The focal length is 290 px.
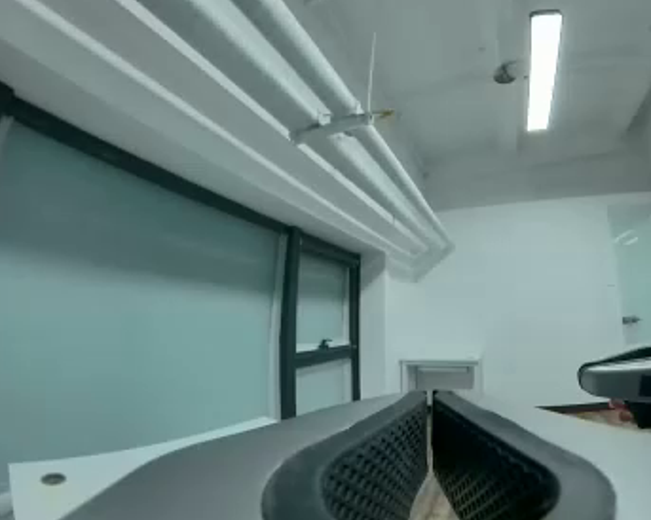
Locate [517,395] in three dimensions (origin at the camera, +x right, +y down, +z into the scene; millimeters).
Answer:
(1996, 1567, 2494)

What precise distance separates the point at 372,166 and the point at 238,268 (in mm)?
1050

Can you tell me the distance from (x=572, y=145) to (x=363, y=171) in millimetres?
3112

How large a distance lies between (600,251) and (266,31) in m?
3.577

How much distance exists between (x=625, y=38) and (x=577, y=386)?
11.768ft

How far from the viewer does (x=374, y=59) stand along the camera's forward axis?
88.18 inches

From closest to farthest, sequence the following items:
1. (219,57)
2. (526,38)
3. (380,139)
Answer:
(219,57), (380,139), (526,38)

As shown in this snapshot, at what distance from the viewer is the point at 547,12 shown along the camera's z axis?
1.015 m

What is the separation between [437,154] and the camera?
349.4 cm

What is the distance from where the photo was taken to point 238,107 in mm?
1229

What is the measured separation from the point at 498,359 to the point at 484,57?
10.343 feet

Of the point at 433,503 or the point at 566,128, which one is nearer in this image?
the point at 433,503

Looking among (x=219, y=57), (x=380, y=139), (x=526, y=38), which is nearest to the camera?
(x=219, y=57)

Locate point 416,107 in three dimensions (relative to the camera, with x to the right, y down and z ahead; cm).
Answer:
(88.5, -165.6, 272.9)

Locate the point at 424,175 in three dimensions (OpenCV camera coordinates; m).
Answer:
(1.302, -1.178, 3.663)

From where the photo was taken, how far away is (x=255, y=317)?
1.854m

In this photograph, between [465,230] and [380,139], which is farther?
[465,230]

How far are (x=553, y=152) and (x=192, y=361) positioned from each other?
13.684 ft

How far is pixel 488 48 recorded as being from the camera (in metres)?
1.819

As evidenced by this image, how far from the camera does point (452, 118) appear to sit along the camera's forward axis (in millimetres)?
2790

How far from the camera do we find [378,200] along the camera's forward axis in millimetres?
2068

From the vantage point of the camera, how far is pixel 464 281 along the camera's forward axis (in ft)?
10.167

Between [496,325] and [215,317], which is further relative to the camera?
[496,325]
